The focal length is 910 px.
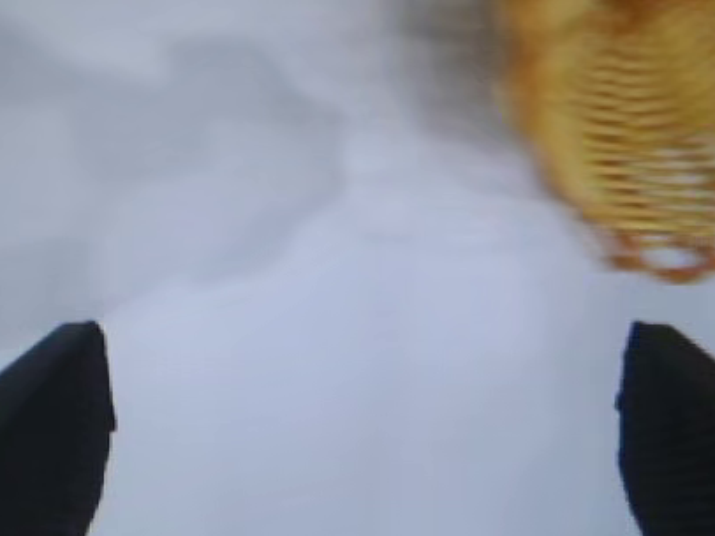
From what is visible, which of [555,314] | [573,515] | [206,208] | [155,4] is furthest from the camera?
[573,515]

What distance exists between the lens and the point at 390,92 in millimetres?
211

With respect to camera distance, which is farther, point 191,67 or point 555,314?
point 555,314

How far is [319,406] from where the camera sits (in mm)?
243

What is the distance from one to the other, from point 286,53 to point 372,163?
0.035 meters

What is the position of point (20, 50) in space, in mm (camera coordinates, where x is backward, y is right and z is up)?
(-178, -66, 43)

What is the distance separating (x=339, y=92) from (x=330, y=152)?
0.015 meters

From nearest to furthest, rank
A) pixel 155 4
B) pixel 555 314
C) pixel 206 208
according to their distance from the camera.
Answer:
1. pixel 155 4
2. pixel 206 208
3. pixel 555 314

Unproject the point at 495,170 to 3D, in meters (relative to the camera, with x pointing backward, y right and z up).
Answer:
(-0.231, 0.035, 0.025)

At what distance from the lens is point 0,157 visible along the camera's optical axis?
0.610ft

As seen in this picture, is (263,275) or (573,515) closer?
(263,275)

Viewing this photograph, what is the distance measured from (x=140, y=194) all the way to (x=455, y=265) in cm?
8.4

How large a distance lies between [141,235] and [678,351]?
0.129 m

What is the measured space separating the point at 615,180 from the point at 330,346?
0.083 metres

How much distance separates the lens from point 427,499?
10.68 inches

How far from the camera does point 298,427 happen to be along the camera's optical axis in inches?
9.61

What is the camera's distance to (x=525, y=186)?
236 mm

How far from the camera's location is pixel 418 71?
0.211 meters

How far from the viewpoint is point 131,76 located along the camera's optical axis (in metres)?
0.188

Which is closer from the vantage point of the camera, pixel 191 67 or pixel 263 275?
pixel 191 67

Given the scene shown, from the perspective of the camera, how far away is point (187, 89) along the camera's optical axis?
0.635 ft

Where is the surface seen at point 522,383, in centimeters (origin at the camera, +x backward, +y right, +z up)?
(-26.5, 4.7, -3.3)

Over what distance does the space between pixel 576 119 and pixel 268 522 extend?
0.138 meters
